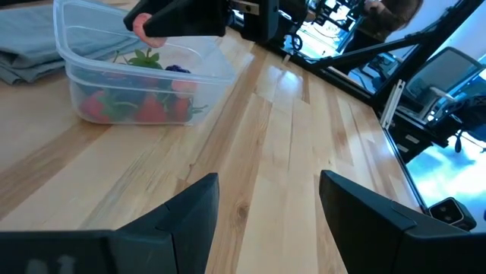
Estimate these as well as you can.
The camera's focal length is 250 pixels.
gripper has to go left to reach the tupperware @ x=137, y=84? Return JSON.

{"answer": true}

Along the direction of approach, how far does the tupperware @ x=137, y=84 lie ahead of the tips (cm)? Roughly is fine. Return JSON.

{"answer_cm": 13}

